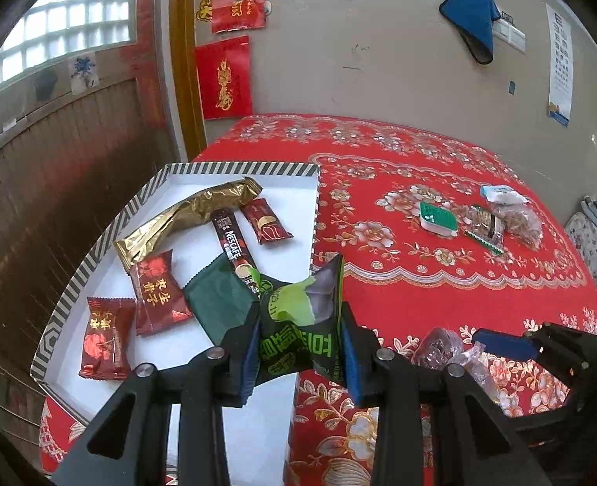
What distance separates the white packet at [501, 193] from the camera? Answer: 9.9 inches
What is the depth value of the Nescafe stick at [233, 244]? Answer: 8.8 inches
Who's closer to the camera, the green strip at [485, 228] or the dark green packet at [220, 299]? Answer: the dark green packet
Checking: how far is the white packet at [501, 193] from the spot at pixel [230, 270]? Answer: 14.5 inches
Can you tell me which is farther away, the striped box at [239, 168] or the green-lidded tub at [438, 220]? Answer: the striped box
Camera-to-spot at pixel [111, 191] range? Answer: 16.0 inches
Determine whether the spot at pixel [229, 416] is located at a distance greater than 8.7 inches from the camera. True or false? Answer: false
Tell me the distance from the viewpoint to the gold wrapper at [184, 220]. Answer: 9.3 inches
